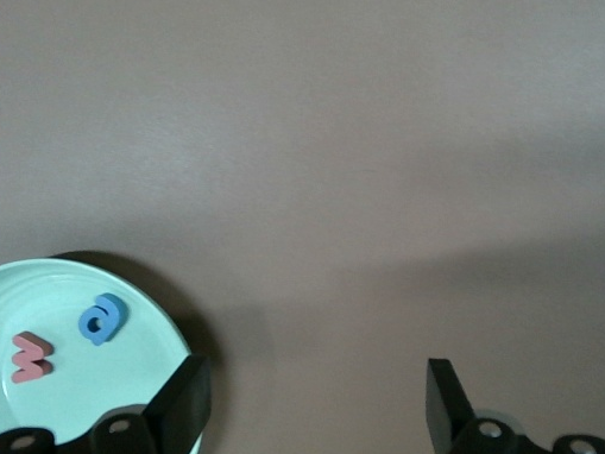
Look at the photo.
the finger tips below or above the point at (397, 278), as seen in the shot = below
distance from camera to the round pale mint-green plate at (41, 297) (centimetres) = 32.2
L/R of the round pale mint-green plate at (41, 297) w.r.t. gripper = left
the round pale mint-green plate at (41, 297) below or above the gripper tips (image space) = above
